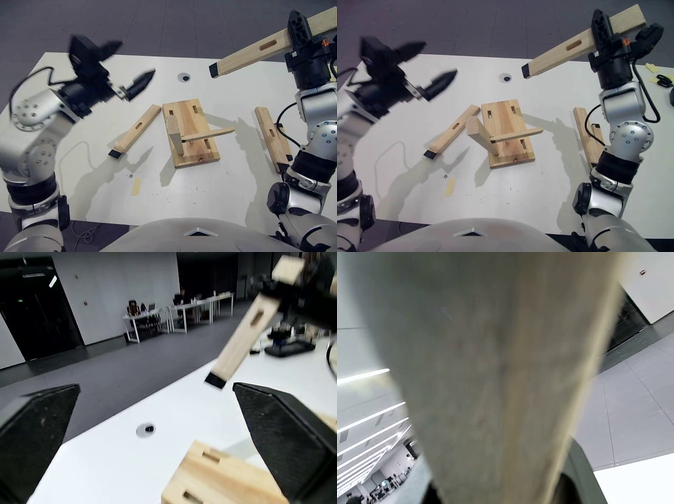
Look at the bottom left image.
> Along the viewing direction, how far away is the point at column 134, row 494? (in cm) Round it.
~32cm
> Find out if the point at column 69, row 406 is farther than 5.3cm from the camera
yes
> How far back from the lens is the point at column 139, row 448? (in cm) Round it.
~43cm
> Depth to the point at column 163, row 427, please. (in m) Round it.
~0.49m
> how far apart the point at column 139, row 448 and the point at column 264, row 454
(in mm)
~399mm
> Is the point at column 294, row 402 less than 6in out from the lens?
yes
